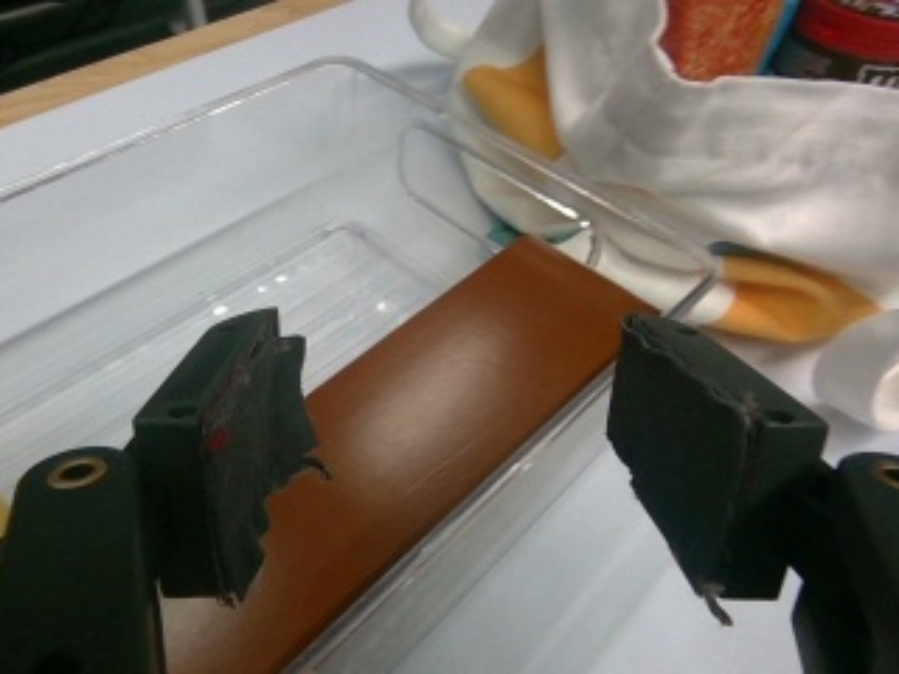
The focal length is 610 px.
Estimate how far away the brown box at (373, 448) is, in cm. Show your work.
Physical span ≈ 4.4 cm
Edges: (317, 387), (440, 519)
Span in pixels = sqrt((440 - 317)^2 + (519 - 387)^2) = 180 px
Distance = focal length * physical span / span in pixels = 610 * 4.4 / 180 = 14.9 cm
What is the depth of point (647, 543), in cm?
19.2
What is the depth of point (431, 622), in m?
0.17
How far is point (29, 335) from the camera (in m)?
0.24
